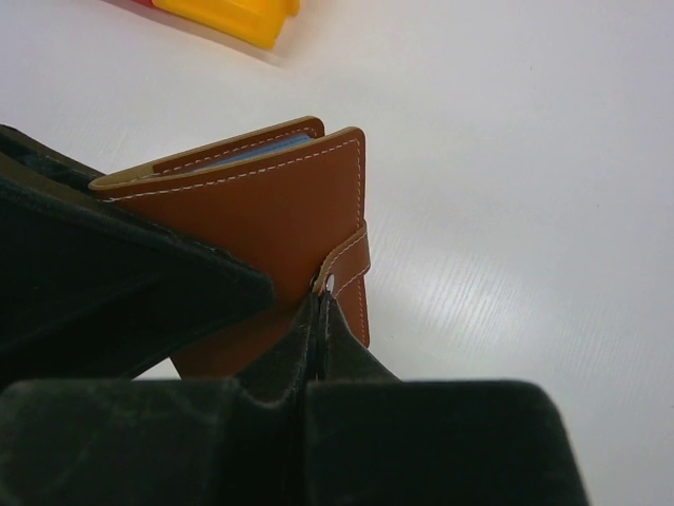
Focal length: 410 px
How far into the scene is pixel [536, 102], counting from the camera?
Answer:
386 millimetres
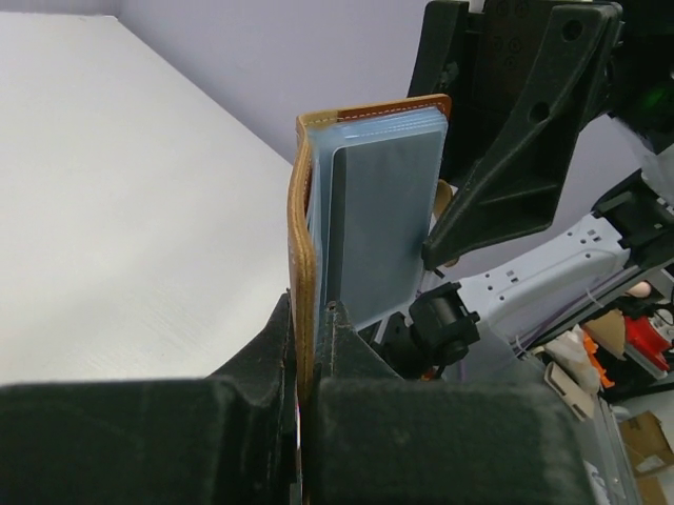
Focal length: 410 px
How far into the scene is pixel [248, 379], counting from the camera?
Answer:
78 millimetres
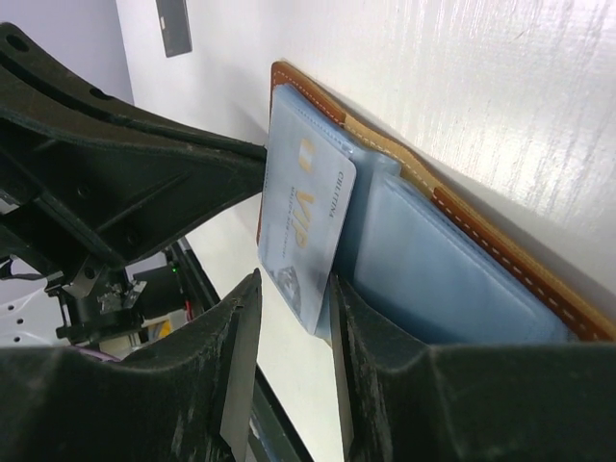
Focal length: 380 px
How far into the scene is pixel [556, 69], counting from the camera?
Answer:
70 millimetres
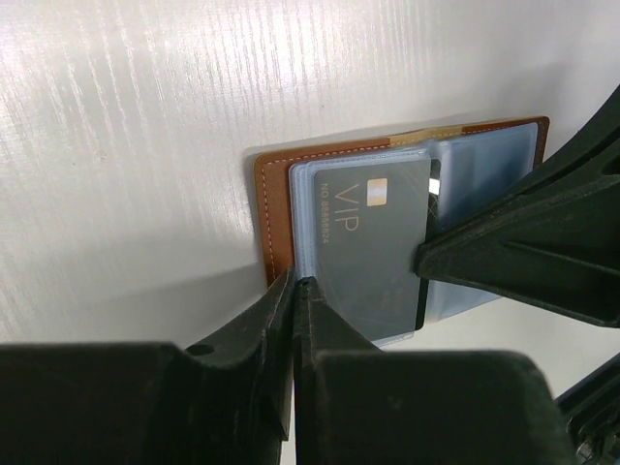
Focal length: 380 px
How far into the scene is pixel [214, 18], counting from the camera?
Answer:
122 millimetres
